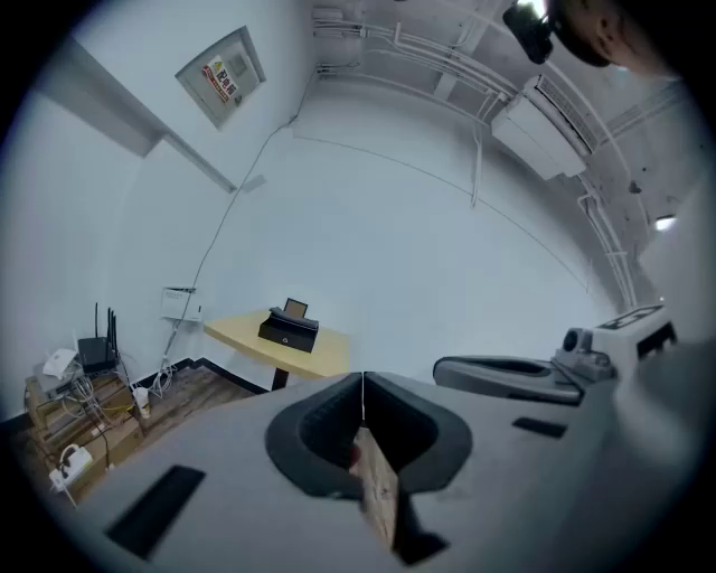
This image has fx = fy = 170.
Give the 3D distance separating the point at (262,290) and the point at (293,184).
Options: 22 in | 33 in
33 in
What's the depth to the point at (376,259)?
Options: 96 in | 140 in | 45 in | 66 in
45 in
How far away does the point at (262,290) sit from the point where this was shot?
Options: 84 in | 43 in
43 in
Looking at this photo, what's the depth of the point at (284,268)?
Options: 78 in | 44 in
44 in
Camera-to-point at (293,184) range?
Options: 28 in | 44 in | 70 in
44 in
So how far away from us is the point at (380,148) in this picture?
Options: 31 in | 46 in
46 in
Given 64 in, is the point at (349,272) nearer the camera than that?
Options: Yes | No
Yes
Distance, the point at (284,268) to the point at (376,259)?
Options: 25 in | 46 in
25 in
